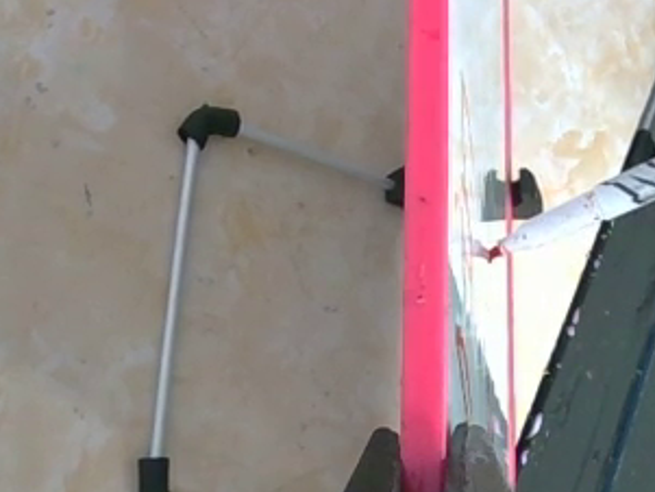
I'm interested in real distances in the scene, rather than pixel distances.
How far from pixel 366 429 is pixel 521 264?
0.438 feet

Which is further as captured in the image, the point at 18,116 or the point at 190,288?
the point at 190,288

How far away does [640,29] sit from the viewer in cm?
57.6

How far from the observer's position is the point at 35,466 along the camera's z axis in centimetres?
31.0

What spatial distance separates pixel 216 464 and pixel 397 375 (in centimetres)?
9.6

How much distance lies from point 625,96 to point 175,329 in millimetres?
333

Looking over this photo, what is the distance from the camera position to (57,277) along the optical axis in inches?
12.88

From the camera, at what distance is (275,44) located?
402 mm

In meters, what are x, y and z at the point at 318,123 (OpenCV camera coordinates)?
(-0.002, -0.051, 0.408)

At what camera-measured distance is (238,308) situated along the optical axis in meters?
0.366

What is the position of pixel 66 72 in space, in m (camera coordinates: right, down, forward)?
(-0.089, -0.059, 0.344)

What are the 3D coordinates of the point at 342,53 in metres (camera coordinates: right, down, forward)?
(0.008, -0.084, 0.423)

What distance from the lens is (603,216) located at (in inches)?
9.81

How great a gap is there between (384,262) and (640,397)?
0.191m

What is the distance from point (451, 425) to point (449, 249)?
0.084 ft

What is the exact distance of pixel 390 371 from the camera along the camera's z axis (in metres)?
0.406

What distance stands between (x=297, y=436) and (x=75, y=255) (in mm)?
110

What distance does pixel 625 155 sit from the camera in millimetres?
545

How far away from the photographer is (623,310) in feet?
1.684
